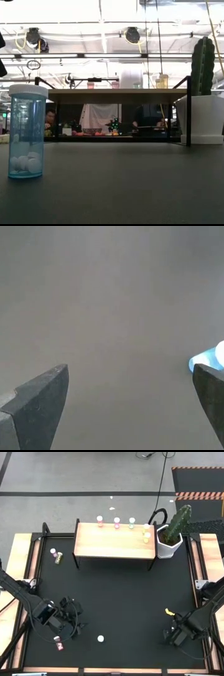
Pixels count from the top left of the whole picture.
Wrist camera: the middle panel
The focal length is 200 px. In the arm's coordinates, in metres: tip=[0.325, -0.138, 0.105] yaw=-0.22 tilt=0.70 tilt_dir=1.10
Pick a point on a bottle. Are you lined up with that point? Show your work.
Bottle: pixel (221, 356)
Where the gripper would land, going straight down: (99, 391)
Error right in the image: about 0.102 m
Error up in the image: about 0.028 m
Image right, in the arm's axes = (cos(yaw), sin(yaw)) = (cos(-0.22), sin(-0.22)) = (0.976, -0.218)
Image up, in the arm's axes = (-sin(yaw), cos(yaw)) = (0.218, 0.976)
Move = error right * image right + error up * image up = 0.102 * (0.976, -0.218) + 0.028 * (0.218, 0.976) = (0.106, 0.005) m
Target = tip + move = (0.325, -0.138) + (0.106, 0.005) = (0.431, -0.133) m
Length of the move = sqrt(0.106^2 + 0.005^2) = 0.106 m
Lined up (within 0.02 m)? 0.106 >= 0.02, so no
